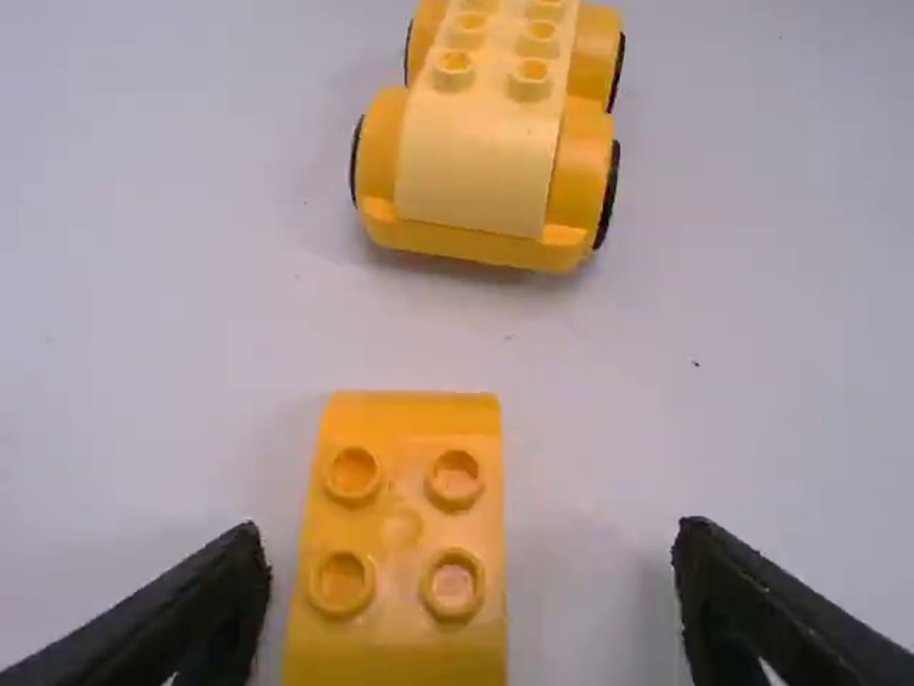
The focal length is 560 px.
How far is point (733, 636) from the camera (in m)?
0.07
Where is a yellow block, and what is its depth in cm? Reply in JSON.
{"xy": [397, 600], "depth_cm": 7.8}
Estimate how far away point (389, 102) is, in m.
0.13
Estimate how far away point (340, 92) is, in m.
0.18
